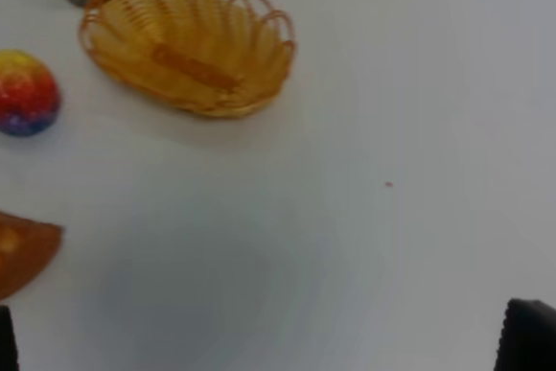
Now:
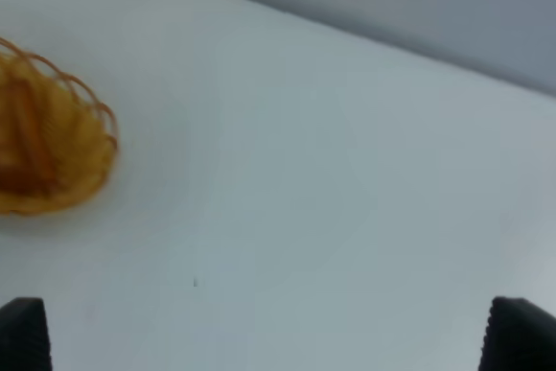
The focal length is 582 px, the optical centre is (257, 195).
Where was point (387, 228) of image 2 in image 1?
out of view
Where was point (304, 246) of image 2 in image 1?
[471, 110]
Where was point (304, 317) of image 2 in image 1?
[479, 174]
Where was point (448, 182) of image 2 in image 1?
out of view
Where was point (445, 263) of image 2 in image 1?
out of view
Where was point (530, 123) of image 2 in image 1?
out of view
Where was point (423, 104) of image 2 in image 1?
out of view
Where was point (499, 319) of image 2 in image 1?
on the gripper
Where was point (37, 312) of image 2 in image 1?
on the gripper
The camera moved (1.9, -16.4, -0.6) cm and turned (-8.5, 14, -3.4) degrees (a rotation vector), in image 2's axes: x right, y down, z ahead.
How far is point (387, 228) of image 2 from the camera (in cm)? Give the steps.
Match in image 1: out of view, so can't triangulate
Depth by eye ≈ 47.4 cm
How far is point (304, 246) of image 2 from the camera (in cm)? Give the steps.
Match in image 1: (471, 110)
Lens distortion: small
Without the rotation = (471, 110) rotated by (8.5, -14, 3.4) degrees = (331, 35)
Shift in y = 35 - 246 = -211 px
Pixels from centre = 35 - 195 = -160 px
Depth = (focal length · move down - pixels from centre · move ahead) / shift = (582 · (-16.4) - (-160) · (-0.6)) / (-211) = (-9544.8 - 96) / (-211) = -9640.8 / (-211) = 45.7 cm
